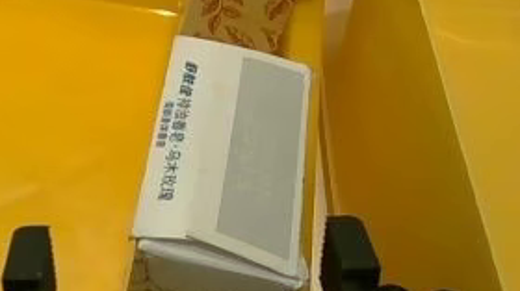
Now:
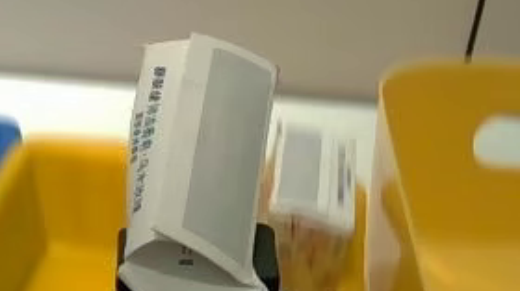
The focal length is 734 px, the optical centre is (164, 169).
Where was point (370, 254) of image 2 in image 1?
out of view
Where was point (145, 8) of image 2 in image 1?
out of view
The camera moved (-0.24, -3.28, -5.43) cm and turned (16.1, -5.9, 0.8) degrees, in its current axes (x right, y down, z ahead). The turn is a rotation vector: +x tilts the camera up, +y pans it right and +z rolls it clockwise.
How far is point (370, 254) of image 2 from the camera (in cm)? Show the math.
In image 1: out of view, so can't triangulate
Depth ≈ 31.6 cm
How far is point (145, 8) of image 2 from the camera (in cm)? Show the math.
In image 1: out of view, so can't triangulate
Depth ≈ 53.8 cm
